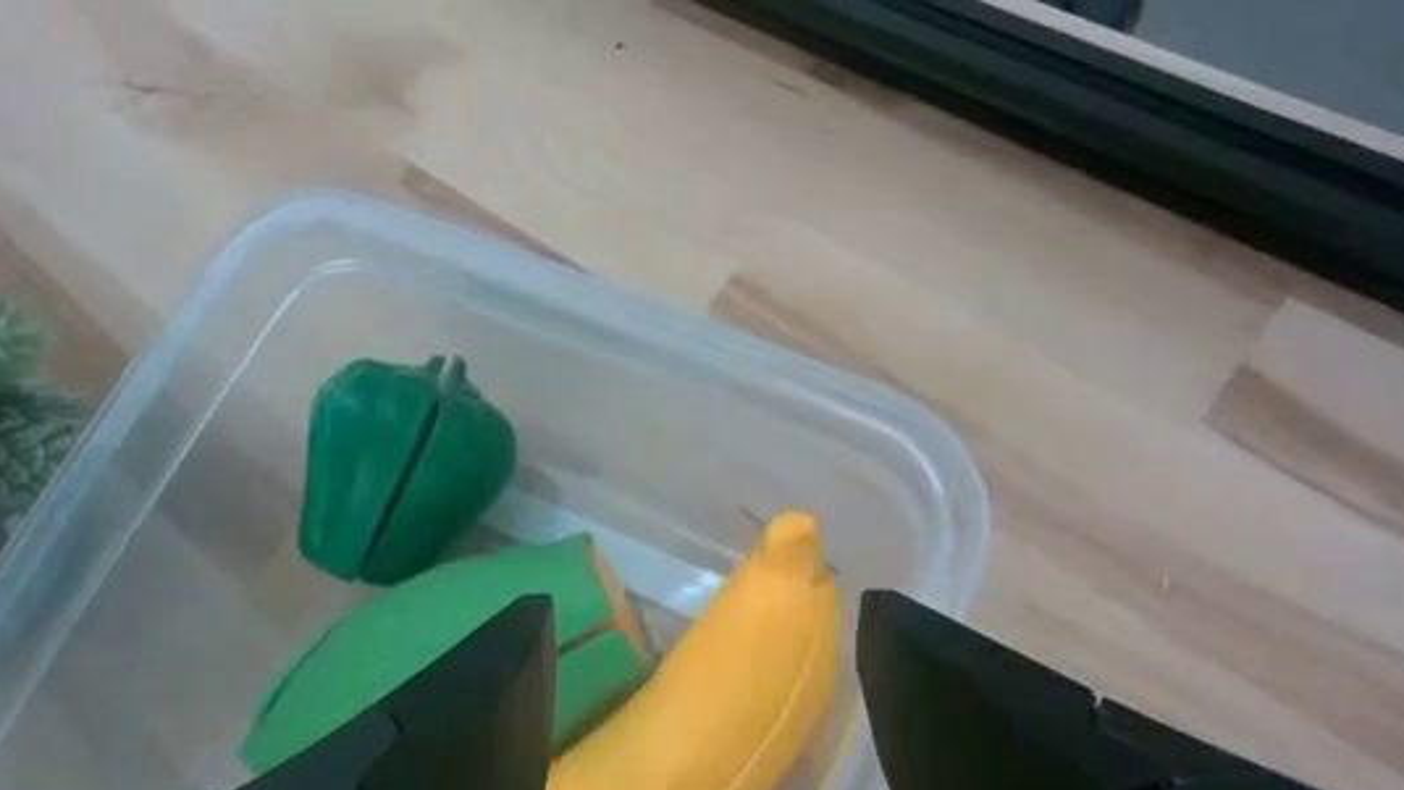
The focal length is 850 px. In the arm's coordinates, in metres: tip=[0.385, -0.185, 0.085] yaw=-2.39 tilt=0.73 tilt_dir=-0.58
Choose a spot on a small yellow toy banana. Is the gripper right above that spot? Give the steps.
Small yellow toy banana: pixel (662, 783)
Spot straight below the gripper: (745, 678)
Error right in the image ≈ -0.016 m
Error up in the image ≈ -0.020 m
Image right, in the arm's axes = (cos(yaw), sin(yaw)) = (cos(-2.39), sin(-2.39)) = (-0.731, -0.683)
Image up, in the arm's axes = (-sin(yaw), cos(yaw)) = (0.683, -0.731)
Move = error right × image right + error up × image up = -0.016 × (-0.731, -0.683) + (-0.020) × (0.683, -0.731) = (-0.002, 0.026) m
Target = tip + move = (0.385, -0.185) + (-0.002, 0.026) = (0.383, -0.159) m
Length of the move = √((-0.002)² + 0.026²) = 0.026 m
Lined up (within 0.02 m)? 0.026 ≥ 0.02, so no
